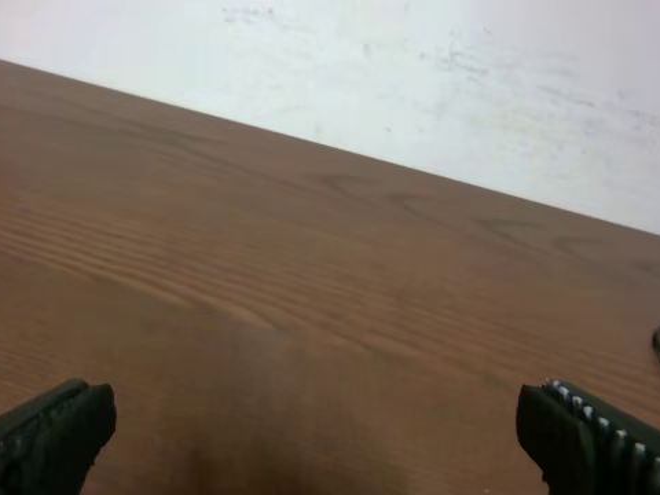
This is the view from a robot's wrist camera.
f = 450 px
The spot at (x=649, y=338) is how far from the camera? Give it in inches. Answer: It's about 16.8 inches away.
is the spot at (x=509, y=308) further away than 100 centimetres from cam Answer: no
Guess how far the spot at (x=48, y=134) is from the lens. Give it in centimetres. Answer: Roughly 47.4 centimetres from the viewpoint.
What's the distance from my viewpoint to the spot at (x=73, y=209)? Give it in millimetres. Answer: Close to 382 millimetres.
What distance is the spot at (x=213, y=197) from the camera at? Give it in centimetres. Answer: 44.8 centimetres or so.
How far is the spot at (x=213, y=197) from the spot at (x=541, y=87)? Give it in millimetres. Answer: Roughly 410 millimetres.
